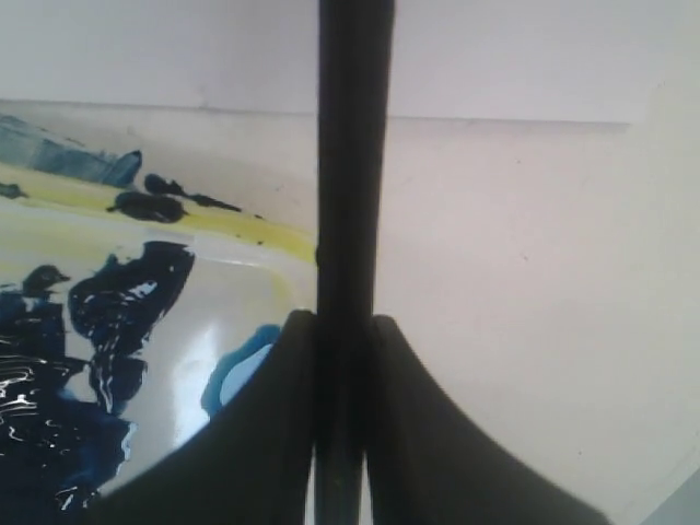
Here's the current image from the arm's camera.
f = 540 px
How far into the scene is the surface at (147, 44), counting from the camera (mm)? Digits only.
122

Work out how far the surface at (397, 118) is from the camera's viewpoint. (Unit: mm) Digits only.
152

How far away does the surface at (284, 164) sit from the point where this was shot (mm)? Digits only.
148

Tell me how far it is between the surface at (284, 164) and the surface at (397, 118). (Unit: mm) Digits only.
34

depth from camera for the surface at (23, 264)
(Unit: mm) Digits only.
138

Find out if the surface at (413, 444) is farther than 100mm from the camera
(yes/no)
No

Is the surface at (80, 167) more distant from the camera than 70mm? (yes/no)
Yes

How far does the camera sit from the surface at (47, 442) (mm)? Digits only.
170

